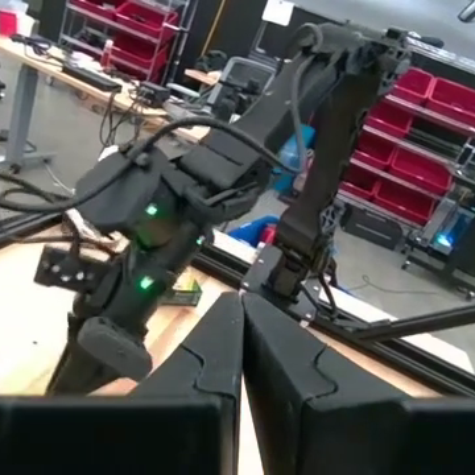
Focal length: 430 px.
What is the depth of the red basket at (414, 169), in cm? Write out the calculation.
Actual span ≈ 53.7 cm
Edges: (393, 159), (451, 184)
Span in pixels = √((451 − 393)² + (184 − 159)²) = 63 px
Depth = focal length × actual span / span in pixels = 430 × 53.7 / 63 = 366.5 cm
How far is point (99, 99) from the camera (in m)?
2.000
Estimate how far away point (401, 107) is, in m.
3.781
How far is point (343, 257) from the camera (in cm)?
337.6
